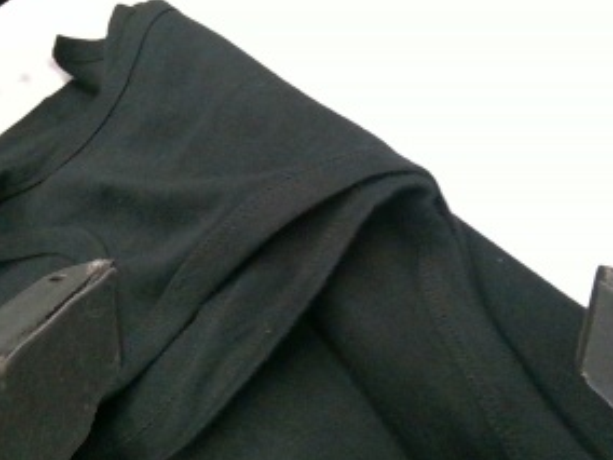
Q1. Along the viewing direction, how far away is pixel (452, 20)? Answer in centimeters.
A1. 24.2 cm

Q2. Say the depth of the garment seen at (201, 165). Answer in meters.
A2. 0.211 m

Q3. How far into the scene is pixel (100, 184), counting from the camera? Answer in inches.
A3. 9.9 in

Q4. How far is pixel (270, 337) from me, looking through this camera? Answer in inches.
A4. 6.7 in

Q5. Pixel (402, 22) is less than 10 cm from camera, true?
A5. no

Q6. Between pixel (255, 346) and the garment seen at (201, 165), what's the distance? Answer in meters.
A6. 0.086 m

